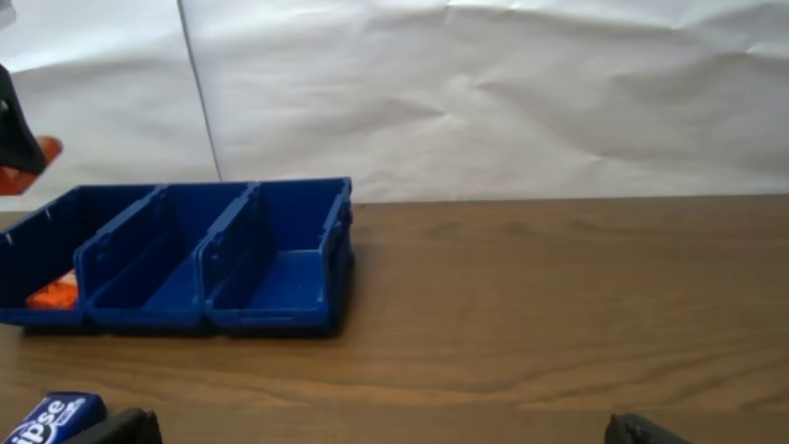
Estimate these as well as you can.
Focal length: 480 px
If the blue packet at (31,435) slid a bit rightward in the camera's view, would the room between it and the gripper become smaller or larger?
[a] larger
[b] smaller
b
In the camera image, does the blue packet at (31,435) fail to be on the gripper's right?
[a] no
[b] yes
b
